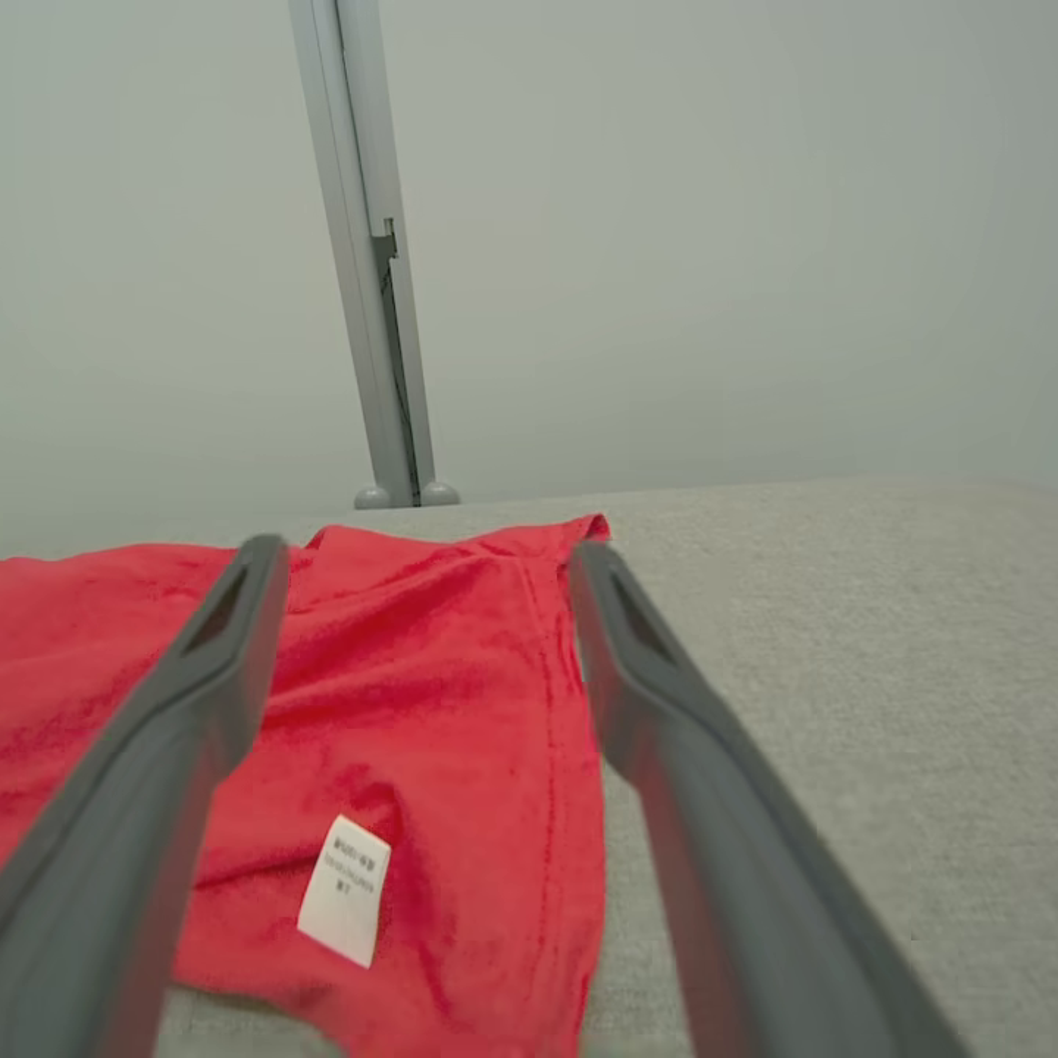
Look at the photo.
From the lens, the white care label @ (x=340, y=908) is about 19.1 centimetres away.
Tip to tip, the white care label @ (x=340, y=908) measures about 3.1 centimetres.
